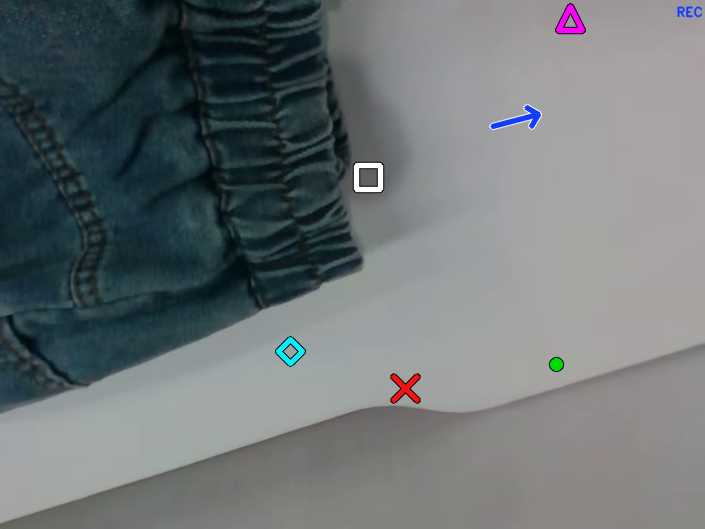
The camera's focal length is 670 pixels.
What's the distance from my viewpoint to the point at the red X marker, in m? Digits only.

0.300

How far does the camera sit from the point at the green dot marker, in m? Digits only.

0.298

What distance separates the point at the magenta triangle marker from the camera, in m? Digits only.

0.219

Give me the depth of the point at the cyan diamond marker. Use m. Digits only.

0.280

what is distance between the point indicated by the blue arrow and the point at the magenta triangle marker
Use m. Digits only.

0.032

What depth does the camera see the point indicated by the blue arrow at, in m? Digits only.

0.234

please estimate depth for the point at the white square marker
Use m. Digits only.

0.241

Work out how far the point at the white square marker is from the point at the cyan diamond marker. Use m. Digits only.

0.084

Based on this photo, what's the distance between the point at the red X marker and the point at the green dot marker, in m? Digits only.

0.067

